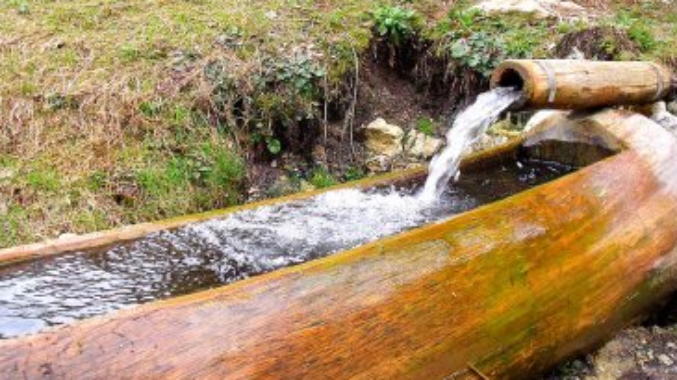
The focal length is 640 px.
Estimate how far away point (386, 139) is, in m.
4.602
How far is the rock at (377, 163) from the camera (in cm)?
449.6
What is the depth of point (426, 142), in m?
4.621
